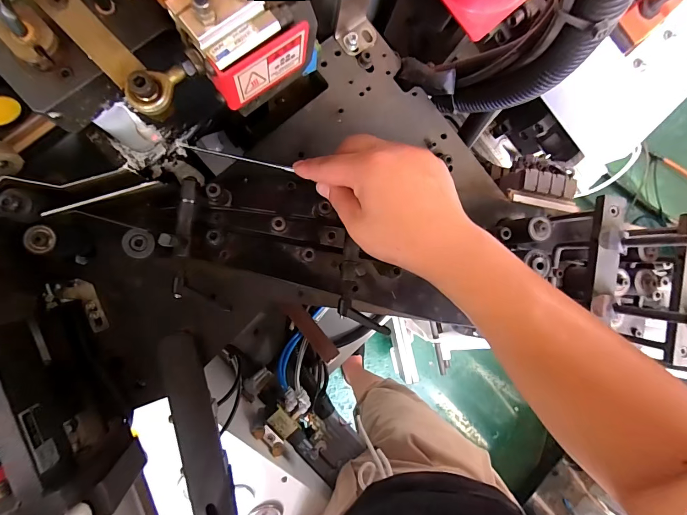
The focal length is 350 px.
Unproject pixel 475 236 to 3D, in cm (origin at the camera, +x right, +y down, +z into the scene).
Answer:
(9.9, -1.6, 25.9)

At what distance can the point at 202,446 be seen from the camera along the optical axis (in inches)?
13.44

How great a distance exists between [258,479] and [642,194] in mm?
1823

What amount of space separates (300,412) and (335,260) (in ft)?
1.001

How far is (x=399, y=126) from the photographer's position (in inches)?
15.07

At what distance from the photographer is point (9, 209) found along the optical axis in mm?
260

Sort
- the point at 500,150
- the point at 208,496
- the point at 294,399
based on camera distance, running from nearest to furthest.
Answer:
1. the point at 208,496
2. the point at 294,399
3. the point at 500,150

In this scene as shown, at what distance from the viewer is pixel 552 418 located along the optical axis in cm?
26.5

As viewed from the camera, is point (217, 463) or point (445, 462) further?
point (445, 462)

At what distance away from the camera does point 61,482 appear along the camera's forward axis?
0.818 ft

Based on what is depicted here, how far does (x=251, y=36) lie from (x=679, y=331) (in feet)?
1.457

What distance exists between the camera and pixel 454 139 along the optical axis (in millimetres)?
392

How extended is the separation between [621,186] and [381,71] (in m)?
1.609

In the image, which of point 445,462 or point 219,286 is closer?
point 219,286

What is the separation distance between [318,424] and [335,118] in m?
0.459

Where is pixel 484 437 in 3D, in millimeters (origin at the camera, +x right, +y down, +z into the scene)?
(544, 694, 1339)

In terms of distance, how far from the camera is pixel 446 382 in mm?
1356

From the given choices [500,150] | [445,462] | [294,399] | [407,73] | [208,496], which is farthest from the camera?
[500,150]

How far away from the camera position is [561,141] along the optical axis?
57.6cm

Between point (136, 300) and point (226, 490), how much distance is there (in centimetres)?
20.8

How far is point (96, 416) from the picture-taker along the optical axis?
0.324 meters

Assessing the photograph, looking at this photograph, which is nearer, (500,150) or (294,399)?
(294,399)

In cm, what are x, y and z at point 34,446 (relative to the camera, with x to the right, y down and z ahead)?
(-21.4, 13.1, 24.0)
